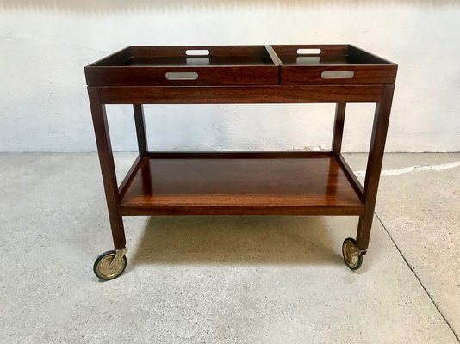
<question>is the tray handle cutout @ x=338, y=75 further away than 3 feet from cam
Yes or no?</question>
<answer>yes</answer>
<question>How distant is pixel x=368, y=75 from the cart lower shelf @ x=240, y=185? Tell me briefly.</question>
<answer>Best guess: 1.7 feet.</answer>
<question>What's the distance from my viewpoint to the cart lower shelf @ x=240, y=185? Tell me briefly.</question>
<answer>5.5 feet.</answer>
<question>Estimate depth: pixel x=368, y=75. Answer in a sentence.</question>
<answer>It's 4.6 feet away.</answer>
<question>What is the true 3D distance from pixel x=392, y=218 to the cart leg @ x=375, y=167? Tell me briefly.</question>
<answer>approx 1.4 feet</answer>
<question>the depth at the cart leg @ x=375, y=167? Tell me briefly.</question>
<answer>4.9 feet from the camera.</answer>
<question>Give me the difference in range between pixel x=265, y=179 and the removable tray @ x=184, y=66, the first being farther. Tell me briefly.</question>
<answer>Roughly 1.1 feet.</answer>
